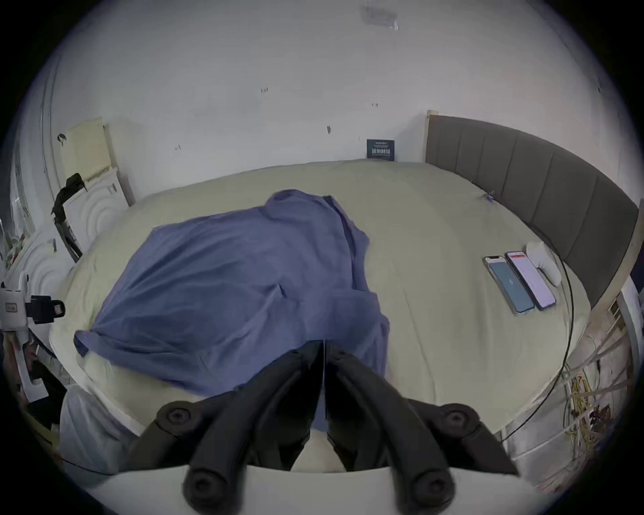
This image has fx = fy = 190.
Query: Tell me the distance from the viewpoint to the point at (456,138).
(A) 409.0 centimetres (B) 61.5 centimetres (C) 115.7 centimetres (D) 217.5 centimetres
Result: (B)
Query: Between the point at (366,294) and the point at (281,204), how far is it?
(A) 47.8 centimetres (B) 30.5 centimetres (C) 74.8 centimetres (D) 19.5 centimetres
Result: (B)
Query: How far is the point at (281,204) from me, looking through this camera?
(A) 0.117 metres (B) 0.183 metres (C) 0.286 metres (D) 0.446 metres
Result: (D)
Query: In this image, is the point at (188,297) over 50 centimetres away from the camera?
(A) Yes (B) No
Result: (B)
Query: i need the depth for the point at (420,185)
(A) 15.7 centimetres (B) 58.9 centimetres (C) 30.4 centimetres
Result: (B)
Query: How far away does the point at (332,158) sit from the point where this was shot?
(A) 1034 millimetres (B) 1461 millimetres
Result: (A)
